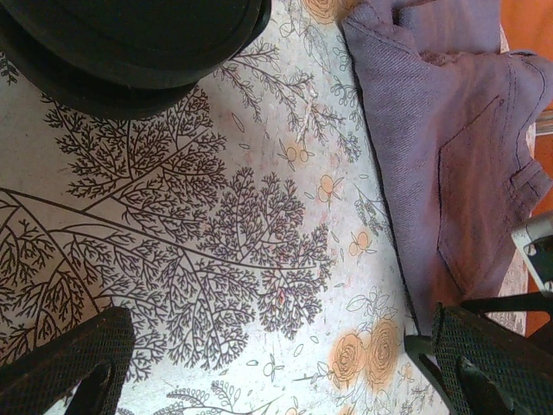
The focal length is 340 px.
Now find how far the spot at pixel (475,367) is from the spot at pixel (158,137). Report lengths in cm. Roughly 11.1 centimetres.
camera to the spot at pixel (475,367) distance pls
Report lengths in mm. Roughly 76 millimetres.
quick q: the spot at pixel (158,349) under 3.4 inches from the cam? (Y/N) N.
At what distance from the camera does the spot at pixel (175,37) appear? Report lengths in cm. Roughly 7.1 centimetres.
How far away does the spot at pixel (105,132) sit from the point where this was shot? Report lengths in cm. Roughly 10.2 centimetres.
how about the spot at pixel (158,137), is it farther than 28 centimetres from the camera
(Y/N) N.
